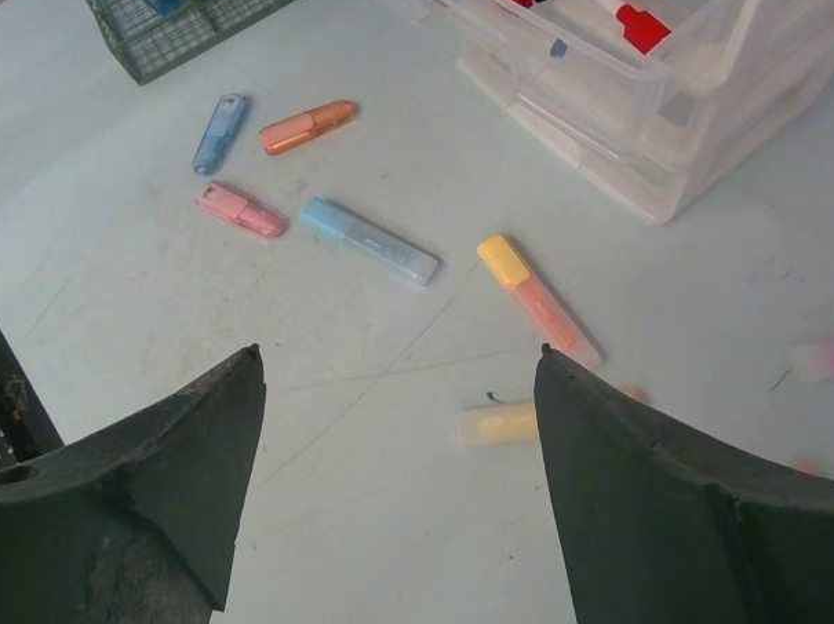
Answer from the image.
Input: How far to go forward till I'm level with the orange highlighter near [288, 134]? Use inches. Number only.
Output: 14
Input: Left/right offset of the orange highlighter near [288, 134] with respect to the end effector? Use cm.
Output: left by 10
